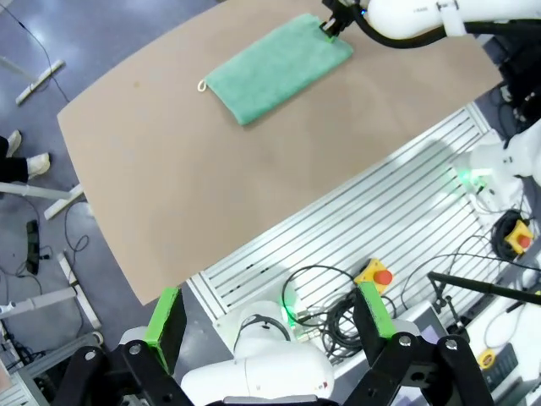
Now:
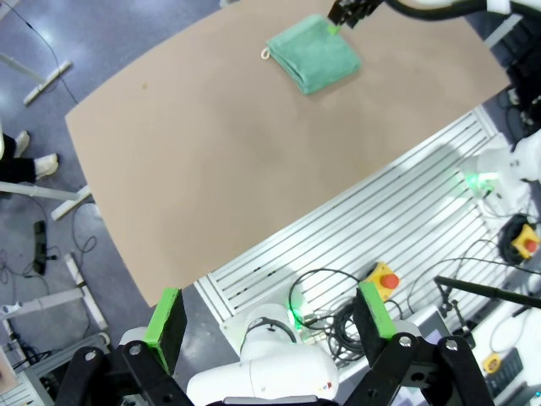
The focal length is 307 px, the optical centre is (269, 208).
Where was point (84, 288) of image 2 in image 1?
[77, 287]
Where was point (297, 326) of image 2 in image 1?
[290, 323]
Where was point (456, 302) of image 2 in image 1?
[449, 298]
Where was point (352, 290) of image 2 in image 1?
[345, 287]
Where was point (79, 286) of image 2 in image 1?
[72, 285]
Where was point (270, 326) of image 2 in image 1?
[265, 324]
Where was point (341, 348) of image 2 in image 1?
[335, 345]
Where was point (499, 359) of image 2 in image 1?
[493, 355]
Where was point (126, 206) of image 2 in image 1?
[118, 204]
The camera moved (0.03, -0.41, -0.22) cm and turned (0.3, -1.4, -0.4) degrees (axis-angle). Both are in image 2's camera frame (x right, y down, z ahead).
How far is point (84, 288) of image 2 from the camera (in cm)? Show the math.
Same point in image 1: (77, 287)
Lens distortion: too large to triangulate
Depth by eye ~ 155.1 cm
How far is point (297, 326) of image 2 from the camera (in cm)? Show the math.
Same point in image 1: (290, 323)
Lens distortion: too large to triangulate
Depth by eye ~ 73.7 cm
